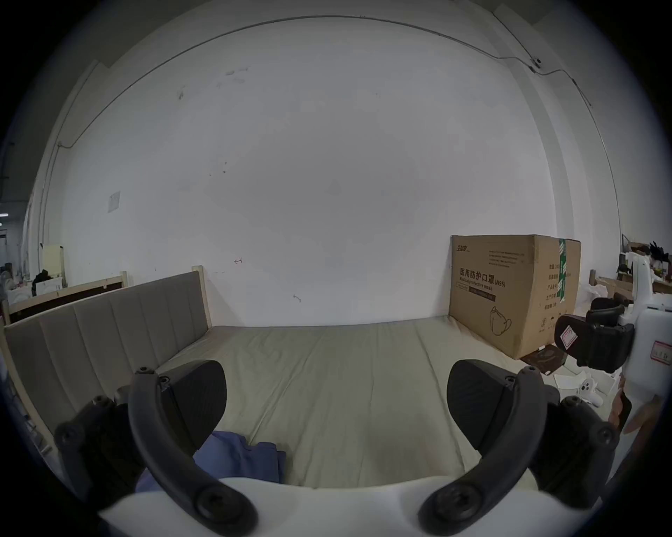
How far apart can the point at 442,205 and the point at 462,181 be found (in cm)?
24.1

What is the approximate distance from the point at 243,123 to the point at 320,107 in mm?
490

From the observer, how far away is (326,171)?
1004mm

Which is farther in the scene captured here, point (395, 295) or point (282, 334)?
point (395, 295)

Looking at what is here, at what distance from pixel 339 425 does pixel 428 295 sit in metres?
0.927

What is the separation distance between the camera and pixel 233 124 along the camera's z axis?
0.930m

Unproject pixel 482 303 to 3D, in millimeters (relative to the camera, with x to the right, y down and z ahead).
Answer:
(715, 169, 796)

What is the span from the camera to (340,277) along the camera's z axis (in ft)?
3.545

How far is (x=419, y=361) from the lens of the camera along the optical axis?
2.196ft

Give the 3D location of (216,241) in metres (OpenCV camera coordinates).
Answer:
(-0.703, -0.163, 1.030)

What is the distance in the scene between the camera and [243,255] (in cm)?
104.8

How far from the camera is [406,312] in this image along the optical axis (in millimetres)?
1119

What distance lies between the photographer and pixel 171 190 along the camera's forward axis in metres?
0.967

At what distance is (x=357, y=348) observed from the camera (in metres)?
0.821

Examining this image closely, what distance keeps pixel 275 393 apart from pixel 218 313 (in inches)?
30.95

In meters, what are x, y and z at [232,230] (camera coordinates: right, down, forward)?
(-0.594, -0.225, 1.027)

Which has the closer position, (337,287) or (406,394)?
(406,394)

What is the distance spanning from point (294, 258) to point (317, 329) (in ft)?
1.329

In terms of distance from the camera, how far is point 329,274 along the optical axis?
107.7cm

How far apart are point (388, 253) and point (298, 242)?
1.636 feet

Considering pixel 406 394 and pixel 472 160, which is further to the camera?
pixel 472 160
